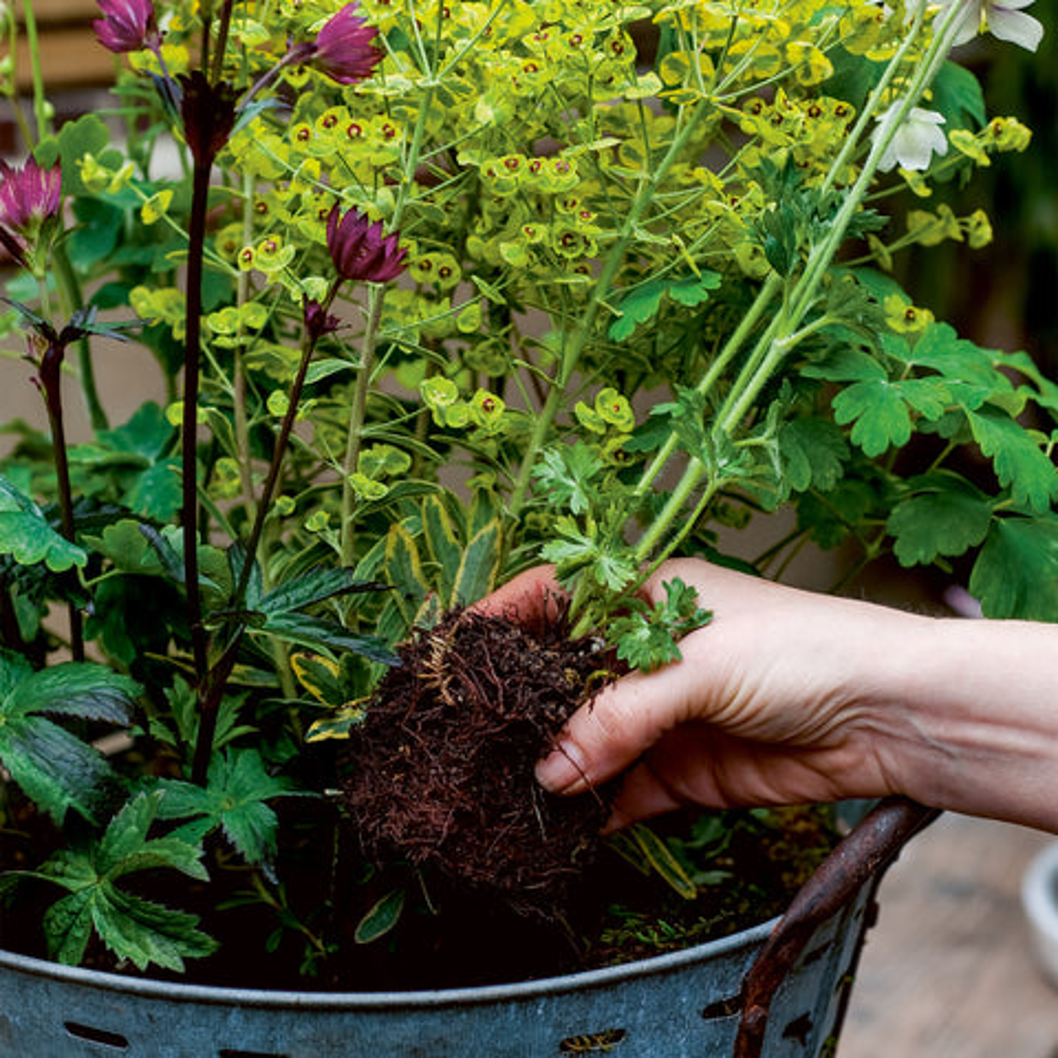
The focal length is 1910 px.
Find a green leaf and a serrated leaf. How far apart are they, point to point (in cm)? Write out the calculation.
Green leaf: pixel (122, 907), depth ≈ 64.8 cm
Serrated leaf: pixel (325, 635), depth ≈ 64.4 cm
Gap in the image plane ≈ 11.5 cm
Depth gap = 64.8 - 64.4 = 0.4 cm
Straight-line distance = √(gap in the image plane² + depth gap²) = √(11.5² + 0.4²) = 11.5 cm
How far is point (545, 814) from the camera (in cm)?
67.0
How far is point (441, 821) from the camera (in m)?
0.653
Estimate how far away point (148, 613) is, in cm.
75.2
